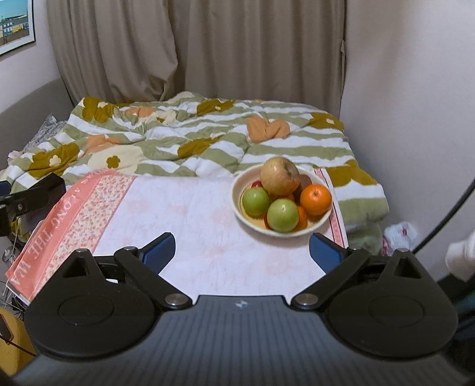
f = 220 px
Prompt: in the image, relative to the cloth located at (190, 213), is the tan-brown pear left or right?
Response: right

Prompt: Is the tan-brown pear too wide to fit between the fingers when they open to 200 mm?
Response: no

